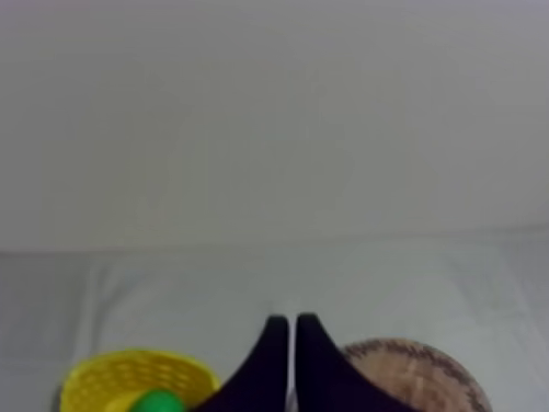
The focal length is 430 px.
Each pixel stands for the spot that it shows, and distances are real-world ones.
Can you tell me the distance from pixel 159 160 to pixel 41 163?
0.19m

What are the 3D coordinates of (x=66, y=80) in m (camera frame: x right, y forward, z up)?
(-0.273, 0.491, 0.164)

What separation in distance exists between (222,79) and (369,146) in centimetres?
24.7

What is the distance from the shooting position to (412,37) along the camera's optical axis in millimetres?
520

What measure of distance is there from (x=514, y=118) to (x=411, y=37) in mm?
263

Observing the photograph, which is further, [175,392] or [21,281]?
[21,281]

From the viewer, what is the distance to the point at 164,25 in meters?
0.47

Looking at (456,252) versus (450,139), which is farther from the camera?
(456,252)

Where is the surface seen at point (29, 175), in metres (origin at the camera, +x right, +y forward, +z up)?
(-0.379, 0.576, 0.047)

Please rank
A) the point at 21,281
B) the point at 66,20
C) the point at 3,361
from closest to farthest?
1. the point at 66,20
2. the point at 3,361
3. the point at 21,281

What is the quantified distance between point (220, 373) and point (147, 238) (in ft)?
0.85

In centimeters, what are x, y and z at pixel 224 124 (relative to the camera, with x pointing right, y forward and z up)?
(-6.9, 57.6, 11.2)

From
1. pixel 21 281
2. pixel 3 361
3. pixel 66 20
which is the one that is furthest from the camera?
pixel 21 281

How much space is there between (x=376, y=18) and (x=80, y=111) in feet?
1.35

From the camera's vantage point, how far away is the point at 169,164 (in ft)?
1.99

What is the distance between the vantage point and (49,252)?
68.8 cm

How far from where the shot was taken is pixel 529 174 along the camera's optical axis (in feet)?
2.38

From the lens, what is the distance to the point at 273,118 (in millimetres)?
581

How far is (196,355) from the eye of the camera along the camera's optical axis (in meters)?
0.59

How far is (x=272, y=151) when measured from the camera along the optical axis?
2.027 ft

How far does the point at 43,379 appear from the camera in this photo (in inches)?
20.78

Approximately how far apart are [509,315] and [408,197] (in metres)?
0.29

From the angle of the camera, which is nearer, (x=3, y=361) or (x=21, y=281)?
(x=3, y=361)
